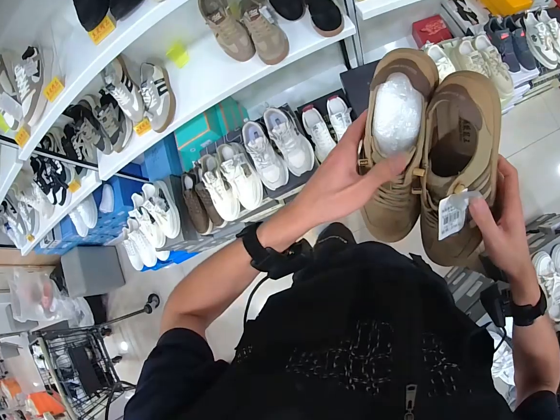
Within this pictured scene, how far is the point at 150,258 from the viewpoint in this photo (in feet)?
4.671

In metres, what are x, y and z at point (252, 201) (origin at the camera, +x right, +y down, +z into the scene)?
(-0.101, -0.031, 1.094)

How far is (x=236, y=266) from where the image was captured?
37.6 cm

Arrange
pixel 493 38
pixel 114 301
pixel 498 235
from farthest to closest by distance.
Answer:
pixel 114 301
pixel 493 38
pixel 498 235

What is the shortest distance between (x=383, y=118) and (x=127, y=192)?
149.2cm

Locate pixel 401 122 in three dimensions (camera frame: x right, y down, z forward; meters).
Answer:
(0.125, -0.091, 0.281)

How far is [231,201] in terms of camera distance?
1103 mm

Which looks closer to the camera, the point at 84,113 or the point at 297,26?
the point at 297,26

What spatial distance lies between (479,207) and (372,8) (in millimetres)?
730

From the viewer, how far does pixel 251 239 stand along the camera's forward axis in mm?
352

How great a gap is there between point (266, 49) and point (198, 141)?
20.93 inches

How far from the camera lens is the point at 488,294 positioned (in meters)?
0.336

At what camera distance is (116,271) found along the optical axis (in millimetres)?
1911

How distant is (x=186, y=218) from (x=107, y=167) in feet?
1.398

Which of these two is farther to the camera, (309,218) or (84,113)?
(84,113)

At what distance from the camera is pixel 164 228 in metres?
1.220

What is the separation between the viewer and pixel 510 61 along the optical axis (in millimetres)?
803

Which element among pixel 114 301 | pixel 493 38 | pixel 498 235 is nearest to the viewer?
pixel 498 235

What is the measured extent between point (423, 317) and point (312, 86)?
4.874 ft

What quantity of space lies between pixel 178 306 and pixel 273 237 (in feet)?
0.562

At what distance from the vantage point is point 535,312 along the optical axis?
0.266m

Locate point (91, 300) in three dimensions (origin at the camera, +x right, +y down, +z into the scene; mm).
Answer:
(-1451, 700, 1852)

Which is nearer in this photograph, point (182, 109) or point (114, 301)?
point (182, 109)
